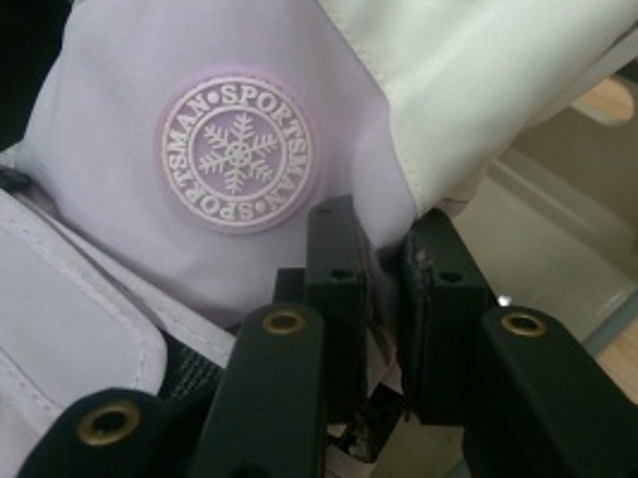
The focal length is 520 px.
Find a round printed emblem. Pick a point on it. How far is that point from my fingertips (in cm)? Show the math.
Where the fingertips would meet: at (362, 249), depth ≈ 11.2 cm
Round printed emblem: at (235, 139), depth ≈ 8.7 cm
Ahead = object depth − fingertip depth = 8.7 − 11.2 = -2.5 cm
Right of the fingertips ≈ -2.3 cm
Down from the fingertips ≈ -2.0 cm
Distance = √(ahead² + right² + down²) = √((-2.5)² + (-2.3)² + (-2.0)²) = 3.9 cm
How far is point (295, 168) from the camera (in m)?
0.089
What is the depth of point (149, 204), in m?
0.088
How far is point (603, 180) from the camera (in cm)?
25.1
